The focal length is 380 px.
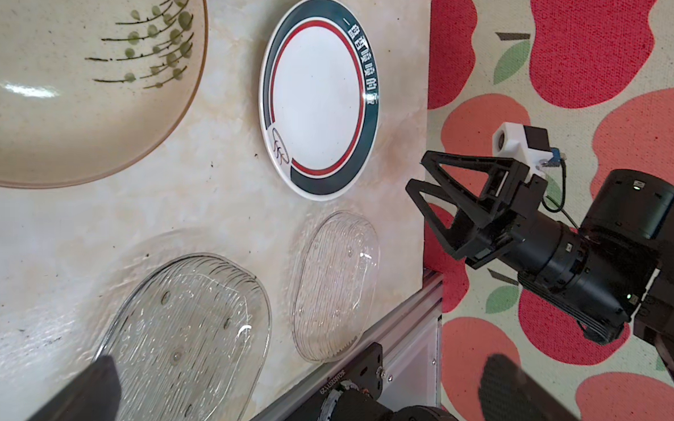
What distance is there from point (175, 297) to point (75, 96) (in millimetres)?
148

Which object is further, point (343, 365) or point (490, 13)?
point (490, 13)

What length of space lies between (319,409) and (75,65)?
0.385 metres

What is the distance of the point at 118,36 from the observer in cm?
21.2

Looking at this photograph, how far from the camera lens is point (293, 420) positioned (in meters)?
0.408

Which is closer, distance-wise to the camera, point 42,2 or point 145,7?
point 42,2

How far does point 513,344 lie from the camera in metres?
0.656

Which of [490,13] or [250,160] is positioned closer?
[250,160]

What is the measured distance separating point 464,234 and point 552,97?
0.270m

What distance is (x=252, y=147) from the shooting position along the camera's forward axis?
319mm

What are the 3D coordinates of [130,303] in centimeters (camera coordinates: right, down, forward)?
(-13.8, 5.6, 25.2)

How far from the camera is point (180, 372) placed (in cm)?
29.6

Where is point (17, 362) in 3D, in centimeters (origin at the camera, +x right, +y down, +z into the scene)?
(-17.8, 7.8, 20.8)

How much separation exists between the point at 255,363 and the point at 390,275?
250mm

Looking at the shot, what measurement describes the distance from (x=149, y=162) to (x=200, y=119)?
0.048 m

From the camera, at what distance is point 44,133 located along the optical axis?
7.48 inches

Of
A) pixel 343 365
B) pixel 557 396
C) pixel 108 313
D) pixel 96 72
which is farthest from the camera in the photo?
pixel 557 396

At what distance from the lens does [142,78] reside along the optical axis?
0.225 m

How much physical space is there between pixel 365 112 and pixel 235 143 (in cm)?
17.8

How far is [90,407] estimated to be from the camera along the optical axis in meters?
0.083

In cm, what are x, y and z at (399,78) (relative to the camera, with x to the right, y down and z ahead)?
(8.1, -16.6, 49.6)

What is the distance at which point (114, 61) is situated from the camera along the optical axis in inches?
8.39

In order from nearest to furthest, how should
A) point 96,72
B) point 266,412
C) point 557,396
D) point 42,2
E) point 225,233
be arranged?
point 42,2 < point 96,72 < point 225,233 < point 266,412 < point 557,396
